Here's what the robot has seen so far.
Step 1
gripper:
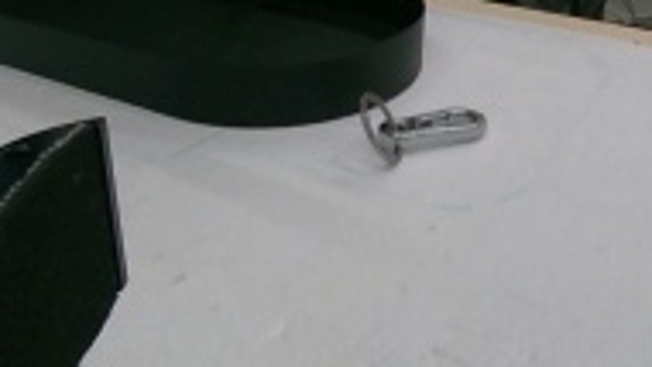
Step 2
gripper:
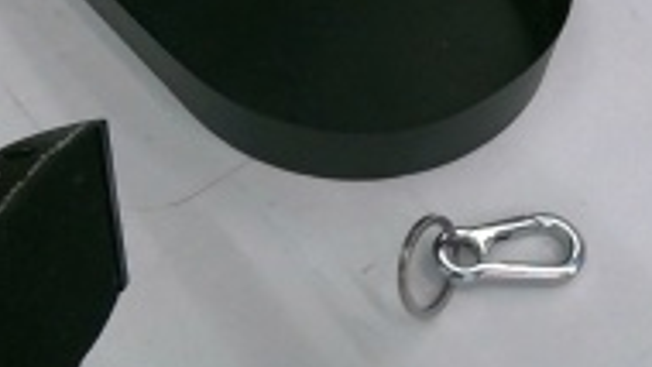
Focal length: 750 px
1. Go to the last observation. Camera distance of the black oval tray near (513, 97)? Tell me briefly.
Roughly 9.5 in from the viewpoint.
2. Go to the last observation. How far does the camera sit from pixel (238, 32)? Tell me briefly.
Close to 11.0 in.
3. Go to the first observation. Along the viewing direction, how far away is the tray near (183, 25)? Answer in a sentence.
It's about 17.1 in away.
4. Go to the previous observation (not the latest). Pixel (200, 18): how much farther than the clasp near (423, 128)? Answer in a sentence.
My estimate is 5.5 in.
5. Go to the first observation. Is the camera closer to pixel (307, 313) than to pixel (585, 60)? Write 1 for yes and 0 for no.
1
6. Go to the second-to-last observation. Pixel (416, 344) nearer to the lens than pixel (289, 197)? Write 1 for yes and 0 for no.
1
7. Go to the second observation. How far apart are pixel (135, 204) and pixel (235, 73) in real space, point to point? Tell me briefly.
Roughly 2.3 in.
